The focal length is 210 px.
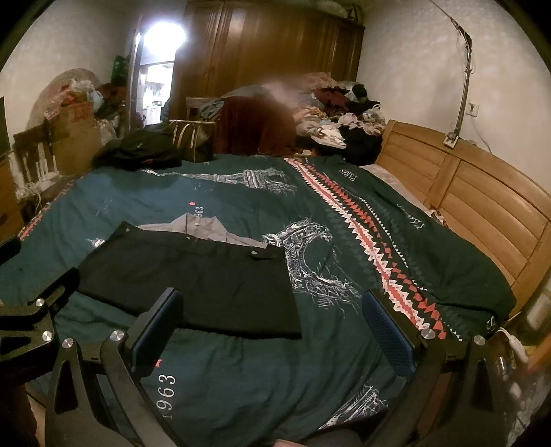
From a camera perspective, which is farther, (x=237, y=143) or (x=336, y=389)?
(x=237, y=143)

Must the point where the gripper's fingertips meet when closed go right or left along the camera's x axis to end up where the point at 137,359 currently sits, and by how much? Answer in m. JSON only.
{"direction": "left", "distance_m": 0.055}

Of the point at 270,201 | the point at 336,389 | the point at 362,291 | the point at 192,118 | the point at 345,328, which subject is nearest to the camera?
the point at 336,389

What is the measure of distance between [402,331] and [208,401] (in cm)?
32.9

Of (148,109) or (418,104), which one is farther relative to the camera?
(148,109)

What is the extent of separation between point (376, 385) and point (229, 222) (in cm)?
61.2

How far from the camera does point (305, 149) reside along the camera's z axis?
5.371ft

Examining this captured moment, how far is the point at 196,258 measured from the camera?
513 millimetres

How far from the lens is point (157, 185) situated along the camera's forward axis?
83.5 centimetres

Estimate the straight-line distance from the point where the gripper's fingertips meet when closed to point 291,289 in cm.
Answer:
37.0

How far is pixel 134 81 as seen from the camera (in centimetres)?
163.6

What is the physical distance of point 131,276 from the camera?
1.352 ft

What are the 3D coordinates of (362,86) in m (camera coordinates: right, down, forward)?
(0.854, -1.384, 1.558)

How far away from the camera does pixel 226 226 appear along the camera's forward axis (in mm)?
668

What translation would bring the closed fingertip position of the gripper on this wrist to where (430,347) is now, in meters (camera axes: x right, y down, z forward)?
(0.061, 0.011, -0.072)

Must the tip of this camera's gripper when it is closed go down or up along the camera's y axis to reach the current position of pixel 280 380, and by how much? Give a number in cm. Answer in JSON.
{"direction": "down", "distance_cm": 22.4}

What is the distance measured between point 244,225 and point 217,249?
0.155 m

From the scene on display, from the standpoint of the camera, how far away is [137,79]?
165.9cm

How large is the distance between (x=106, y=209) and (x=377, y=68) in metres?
2.281

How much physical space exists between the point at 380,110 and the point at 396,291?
1.587m

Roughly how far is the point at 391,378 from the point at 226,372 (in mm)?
311

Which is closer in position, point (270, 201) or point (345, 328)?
point (345, 328)

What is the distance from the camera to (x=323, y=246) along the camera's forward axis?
2.080 ft

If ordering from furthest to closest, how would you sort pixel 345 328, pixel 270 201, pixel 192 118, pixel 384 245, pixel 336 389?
pixel 192 118 > pixel 270 201 > pixel 384 245 > pixel 345 328 > pixel 336 389

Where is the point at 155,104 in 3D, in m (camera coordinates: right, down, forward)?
(-1.549, -1.644, 2.091)

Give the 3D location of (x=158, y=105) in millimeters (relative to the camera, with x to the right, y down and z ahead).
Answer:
(-1479, -1590, 2068)

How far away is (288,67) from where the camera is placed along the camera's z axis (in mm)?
1675
